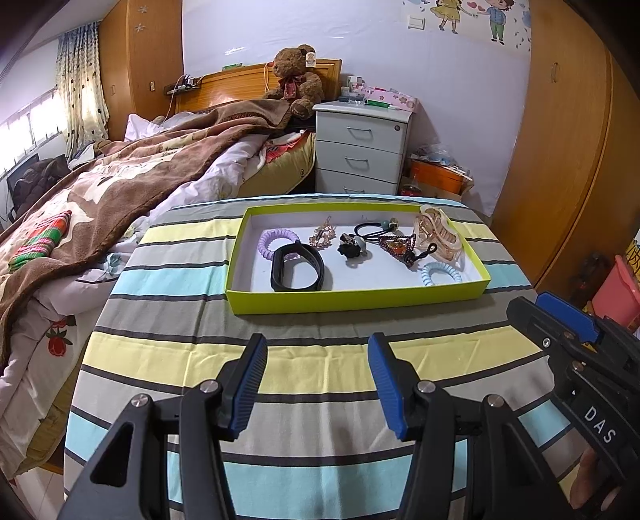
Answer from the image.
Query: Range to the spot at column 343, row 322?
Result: 22.7 centimeters
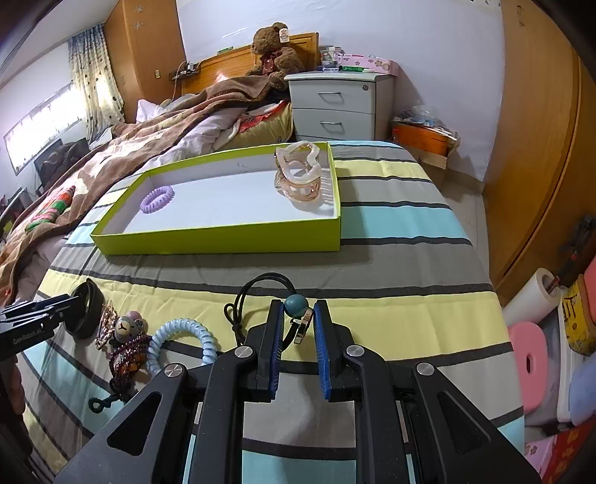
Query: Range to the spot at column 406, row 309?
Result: 13.7 centimeters
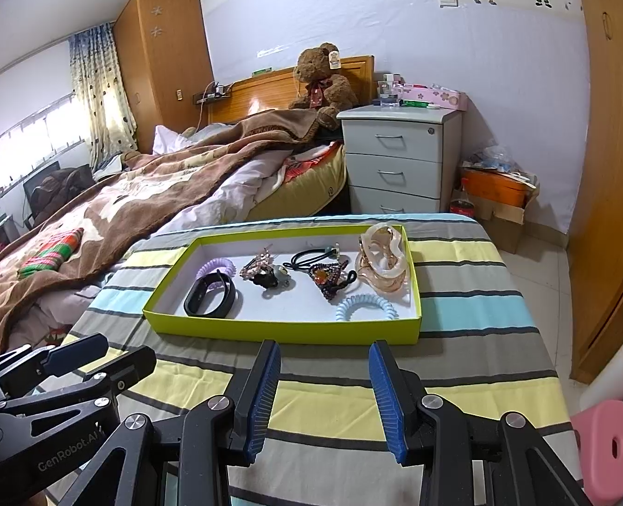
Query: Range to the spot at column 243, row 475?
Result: 15.0 centimeters
